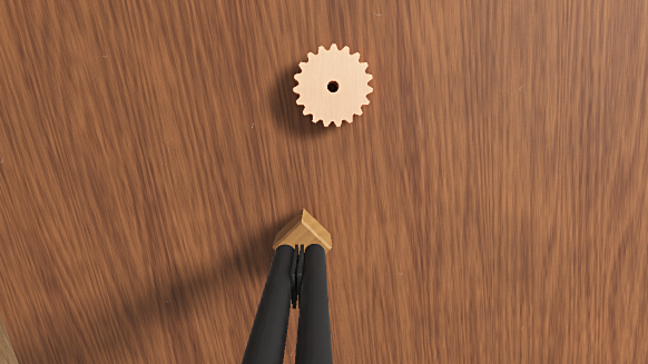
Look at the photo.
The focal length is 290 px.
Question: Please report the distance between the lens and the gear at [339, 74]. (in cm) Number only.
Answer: 15.5

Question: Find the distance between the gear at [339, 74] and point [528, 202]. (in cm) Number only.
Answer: 13.9

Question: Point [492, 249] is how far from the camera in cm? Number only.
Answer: 19.0

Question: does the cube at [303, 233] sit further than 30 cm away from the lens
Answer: No.

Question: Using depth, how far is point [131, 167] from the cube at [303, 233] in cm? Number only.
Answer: 11.3

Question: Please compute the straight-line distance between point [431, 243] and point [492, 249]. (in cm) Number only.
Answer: 3.9

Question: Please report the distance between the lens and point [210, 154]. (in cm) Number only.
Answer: 17.3

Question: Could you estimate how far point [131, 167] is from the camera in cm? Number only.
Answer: 17.3

